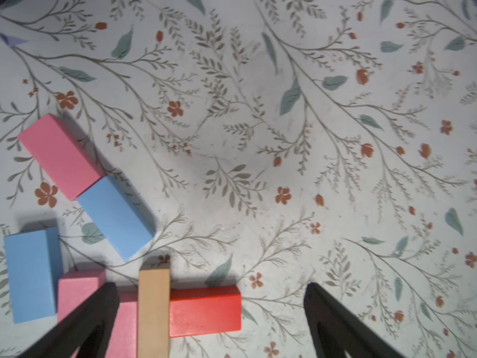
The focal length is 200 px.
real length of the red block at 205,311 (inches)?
roughly 2.4 inches
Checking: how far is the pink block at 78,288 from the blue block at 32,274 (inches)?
roughly 1.3 inches
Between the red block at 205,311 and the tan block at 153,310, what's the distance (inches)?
roughly 1.7 inches
